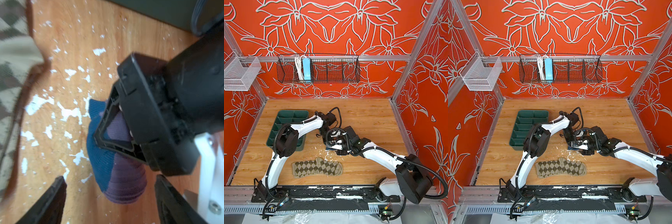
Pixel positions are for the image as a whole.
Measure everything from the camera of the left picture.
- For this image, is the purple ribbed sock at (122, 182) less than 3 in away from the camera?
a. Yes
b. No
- b.
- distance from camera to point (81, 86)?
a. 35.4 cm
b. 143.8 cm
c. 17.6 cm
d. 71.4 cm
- c.
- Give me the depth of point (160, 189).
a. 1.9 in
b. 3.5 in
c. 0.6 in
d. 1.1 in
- b.
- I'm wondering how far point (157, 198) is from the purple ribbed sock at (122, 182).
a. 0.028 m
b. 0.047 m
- b.
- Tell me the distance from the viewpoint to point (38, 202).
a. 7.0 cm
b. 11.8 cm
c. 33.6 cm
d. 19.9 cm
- a.
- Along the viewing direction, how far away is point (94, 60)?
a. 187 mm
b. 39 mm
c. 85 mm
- a.
